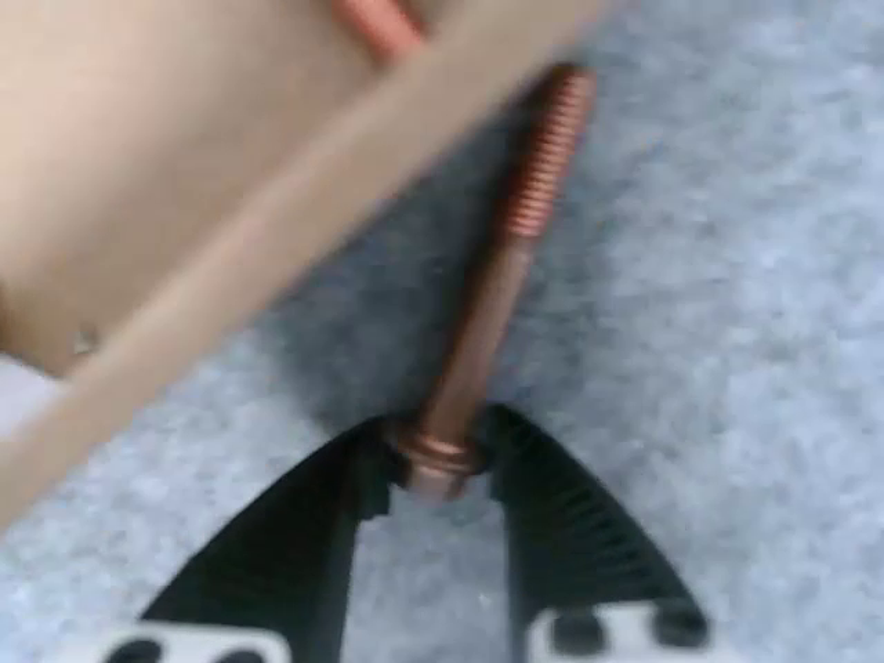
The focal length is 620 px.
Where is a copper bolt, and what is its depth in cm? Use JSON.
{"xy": [439, 452], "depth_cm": 10.4}
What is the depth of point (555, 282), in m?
0.111
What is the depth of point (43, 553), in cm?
13.0
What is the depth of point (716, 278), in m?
0.111
